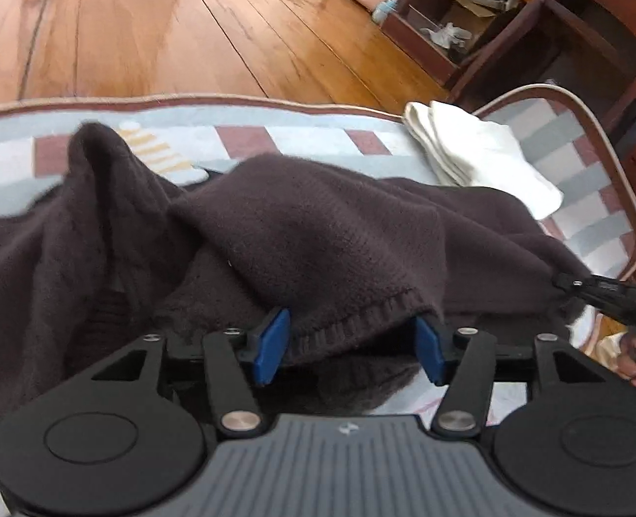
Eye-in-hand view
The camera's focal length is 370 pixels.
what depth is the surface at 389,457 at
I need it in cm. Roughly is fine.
5 centimetres.

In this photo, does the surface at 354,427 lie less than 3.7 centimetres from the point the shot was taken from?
Nope.

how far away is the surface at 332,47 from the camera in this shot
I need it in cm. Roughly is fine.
74 centimetres.

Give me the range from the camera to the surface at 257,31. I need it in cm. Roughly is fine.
61 centimetres.

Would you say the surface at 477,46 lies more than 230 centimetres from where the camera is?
Nope.

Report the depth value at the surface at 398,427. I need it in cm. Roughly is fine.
6 centimetres.

